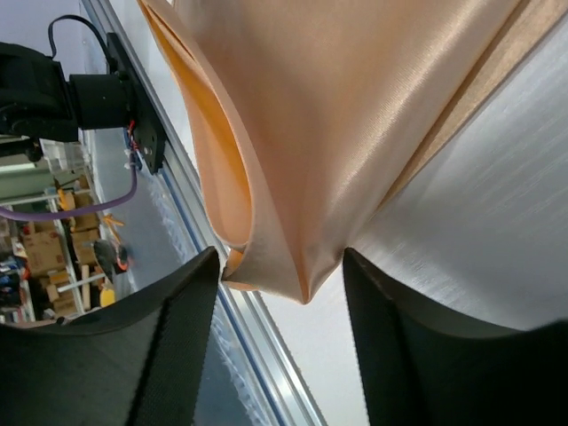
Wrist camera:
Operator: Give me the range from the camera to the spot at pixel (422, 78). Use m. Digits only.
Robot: 0.118
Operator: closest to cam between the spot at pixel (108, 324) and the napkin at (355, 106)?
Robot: spot at pixel (108, 324)
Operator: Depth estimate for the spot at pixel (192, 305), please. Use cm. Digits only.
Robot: 10.7
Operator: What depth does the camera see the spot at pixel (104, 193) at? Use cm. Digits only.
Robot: 81.1
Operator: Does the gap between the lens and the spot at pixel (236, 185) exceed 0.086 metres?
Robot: yes
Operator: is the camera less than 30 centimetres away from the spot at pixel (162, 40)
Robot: yes
